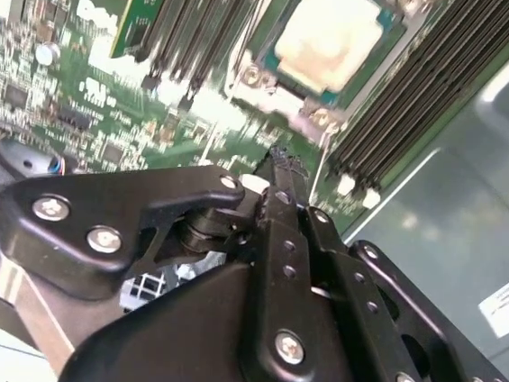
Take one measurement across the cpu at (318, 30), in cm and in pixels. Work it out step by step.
Actual size ≈ 4.3 cm
Opposite edges: (292, 13), (363, 60)
Size in pixels = √((363 − 292)² + (60 − 13)²) = 85 px
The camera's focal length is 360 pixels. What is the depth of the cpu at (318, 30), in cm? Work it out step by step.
Distance = focal length × actual size ÷ size in pixels = 360 × 4.3 ÷ 85 = 18.2 cm
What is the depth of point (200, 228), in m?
0.11
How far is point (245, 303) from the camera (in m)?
0.07
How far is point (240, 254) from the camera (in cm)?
11.0
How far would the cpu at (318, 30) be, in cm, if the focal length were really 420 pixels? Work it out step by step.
Distance = focal length × actual size ÷ size in pixels = 420 × 4.3 ÷ 85 = 21.2 cm
